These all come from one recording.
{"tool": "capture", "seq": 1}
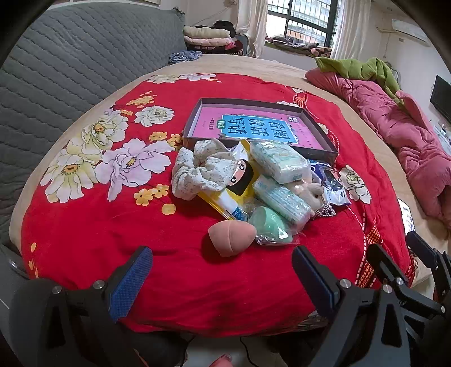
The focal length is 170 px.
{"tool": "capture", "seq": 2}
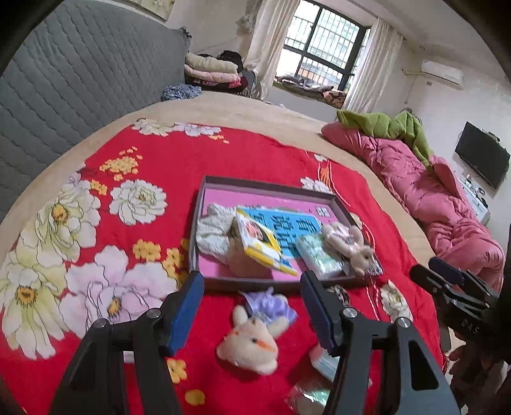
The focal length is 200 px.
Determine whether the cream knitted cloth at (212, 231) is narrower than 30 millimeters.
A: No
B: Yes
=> A
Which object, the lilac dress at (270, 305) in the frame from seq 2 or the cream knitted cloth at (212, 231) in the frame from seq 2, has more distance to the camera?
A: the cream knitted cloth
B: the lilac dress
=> A
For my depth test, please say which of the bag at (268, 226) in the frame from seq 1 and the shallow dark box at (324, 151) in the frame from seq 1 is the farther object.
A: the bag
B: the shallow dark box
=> B
